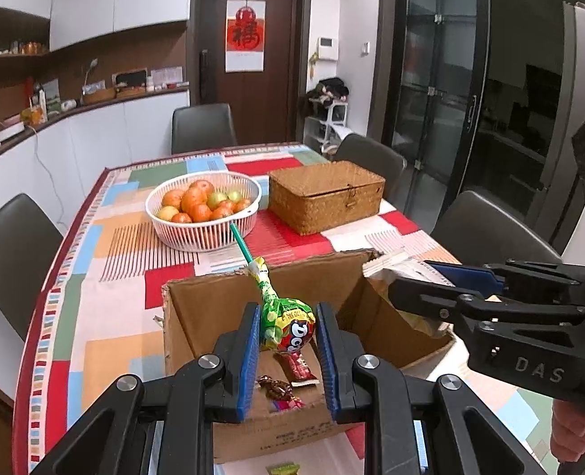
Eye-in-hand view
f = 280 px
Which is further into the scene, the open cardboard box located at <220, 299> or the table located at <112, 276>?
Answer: the table
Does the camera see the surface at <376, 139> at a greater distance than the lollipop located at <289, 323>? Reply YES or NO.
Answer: YES
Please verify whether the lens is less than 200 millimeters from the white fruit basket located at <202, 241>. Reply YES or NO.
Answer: NO
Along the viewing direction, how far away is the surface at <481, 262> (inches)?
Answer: 22.3 inches
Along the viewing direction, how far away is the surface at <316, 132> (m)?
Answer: 2.235 meters
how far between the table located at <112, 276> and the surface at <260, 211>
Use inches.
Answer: 14.6 inches
